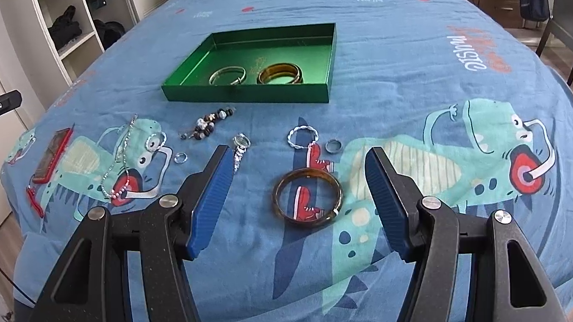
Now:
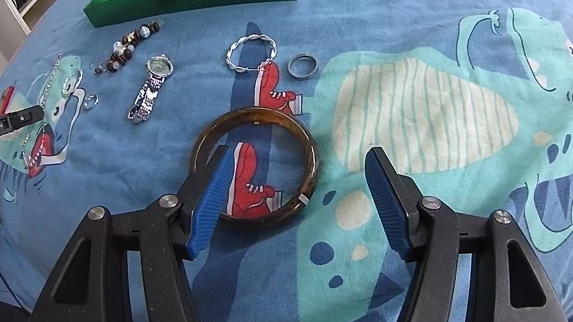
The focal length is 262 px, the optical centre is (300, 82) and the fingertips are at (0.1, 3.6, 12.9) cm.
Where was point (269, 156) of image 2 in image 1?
[316, 193]
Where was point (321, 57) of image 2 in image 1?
[344, 141]
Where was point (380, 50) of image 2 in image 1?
[377, 137]
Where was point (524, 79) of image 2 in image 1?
[469, 148]
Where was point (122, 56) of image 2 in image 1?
[206, 130]
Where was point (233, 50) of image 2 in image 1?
[291, 135]
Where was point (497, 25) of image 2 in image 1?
[455, 115]
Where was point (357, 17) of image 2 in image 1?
[365, 116]
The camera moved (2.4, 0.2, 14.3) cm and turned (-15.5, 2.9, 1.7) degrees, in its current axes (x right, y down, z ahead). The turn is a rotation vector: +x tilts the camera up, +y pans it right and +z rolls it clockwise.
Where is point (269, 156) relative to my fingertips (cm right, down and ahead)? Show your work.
In image 1: (316, 193)
Lens distortion: too large to triangulate
Depth ~ 14.5 cm
Right of the camera ~ -1.7 cm
Down from the camera ~ 4.3 cm
Offset = (right, down, depth) - fingertips = (-1.7, 4.3, 14.5) - (0.1, 3.6, 12.9) = (-1.8, 0.7, 1.6) cm
Between the fingers? maybe
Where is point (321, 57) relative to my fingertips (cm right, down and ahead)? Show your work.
In image 1: (344, 141)
Lens distortion: too large to triangulate
Depth ~ 18.3 cm
Right of the camera = (x - centre x) * depth / focal length = (321 - 300) * 18.3 / 262 = 1.5 cm
Down from the camera = (y - centre y) * depth / focal length = (57 - 82) * 18.3 / 262 = -1.7 cm
Offset = (right, down, depth) - fingertips = (1.5, -1.7, 18.3) - (0.1, 3.6, 12.9) = (1.4, -5.3, 5.4) cm
Between the fingers? no
